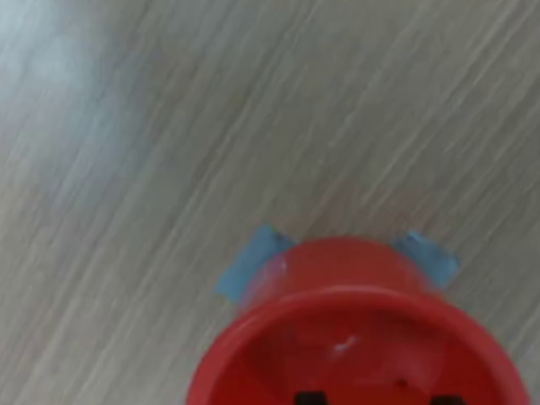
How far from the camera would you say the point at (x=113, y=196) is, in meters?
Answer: 0.244 meters
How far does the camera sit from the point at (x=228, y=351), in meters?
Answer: 0.175 meters
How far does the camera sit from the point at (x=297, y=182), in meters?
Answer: 0.239 meters
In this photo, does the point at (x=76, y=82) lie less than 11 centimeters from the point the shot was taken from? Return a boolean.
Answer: false
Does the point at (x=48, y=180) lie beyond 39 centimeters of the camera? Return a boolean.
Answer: false
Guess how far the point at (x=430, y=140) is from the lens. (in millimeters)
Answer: 233 millimeters
